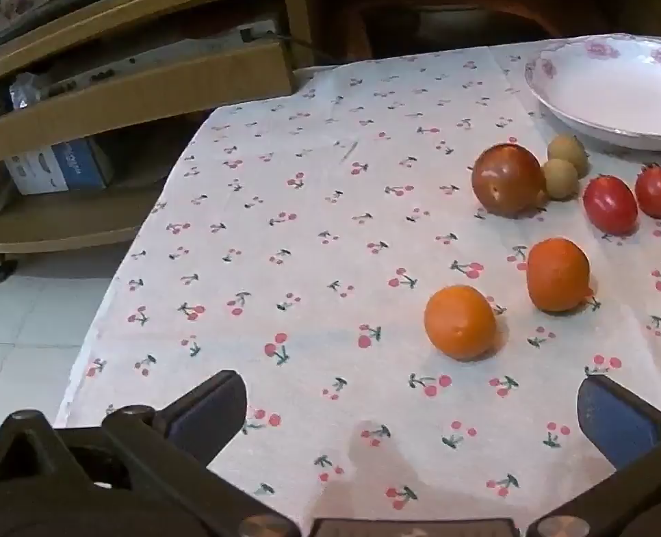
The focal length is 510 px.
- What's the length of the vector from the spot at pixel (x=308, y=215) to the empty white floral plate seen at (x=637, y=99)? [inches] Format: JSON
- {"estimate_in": 11.1}
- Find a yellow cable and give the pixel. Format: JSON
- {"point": null}
